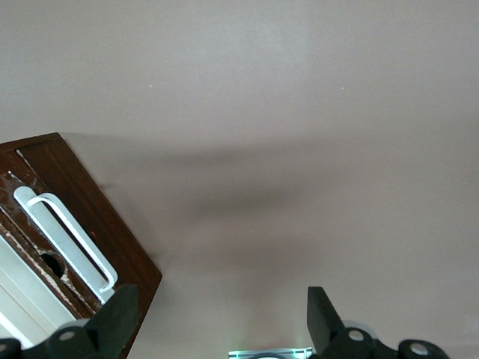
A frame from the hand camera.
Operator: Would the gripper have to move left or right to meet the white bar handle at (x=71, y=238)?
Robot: left
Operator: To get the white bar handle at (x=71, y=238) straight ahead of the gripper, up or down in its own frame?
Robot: Down.
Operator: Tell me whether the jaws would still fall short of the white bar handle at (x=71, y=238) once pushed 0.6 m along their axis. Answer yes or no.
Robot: No.
